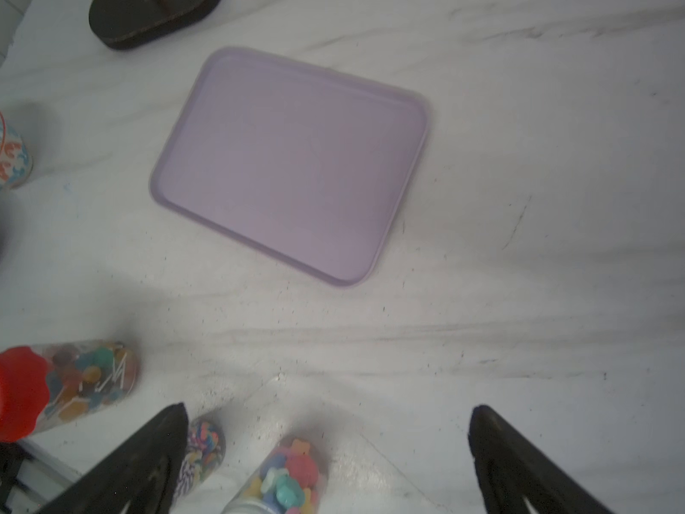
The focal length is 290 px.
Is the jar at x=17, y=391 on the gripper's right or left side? left
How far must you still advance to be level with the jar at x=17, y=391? 9.6 cm
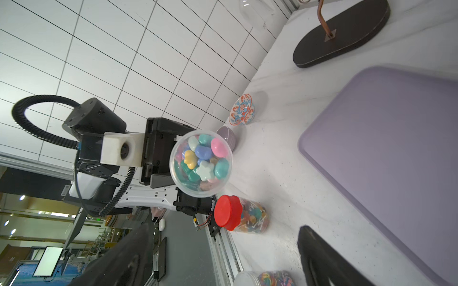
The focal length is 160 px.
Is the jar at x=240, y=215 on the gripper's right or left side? right
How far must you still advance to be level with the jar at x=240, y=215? 19.1 cm
